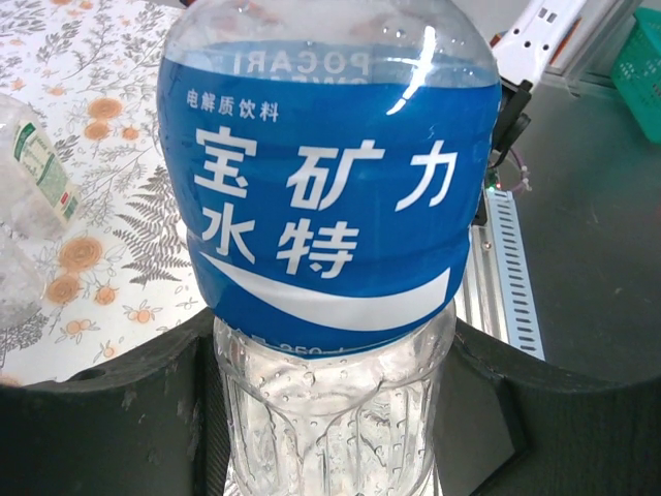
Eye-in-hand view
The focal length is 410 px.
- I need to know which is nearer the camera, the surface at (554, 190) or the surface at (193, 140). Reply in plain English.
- Between the surface at (554, 190) and the surface at (193, 140), the one closer to the camera is the surface at (193, 140).
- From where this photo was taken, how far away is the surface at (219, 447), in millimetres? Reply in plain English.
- The scene depth at the surface at (219, 447) is 110 millimeters.
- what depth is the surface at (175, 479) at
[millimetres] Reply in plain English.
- In this image, the depth of the surface at (175, 479) is roughly 82 millimeters.
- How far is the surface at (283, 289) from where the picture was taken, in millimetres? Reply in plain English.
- The estimated depth of the surface at (283, 289) from the camera is 64 millimeters.
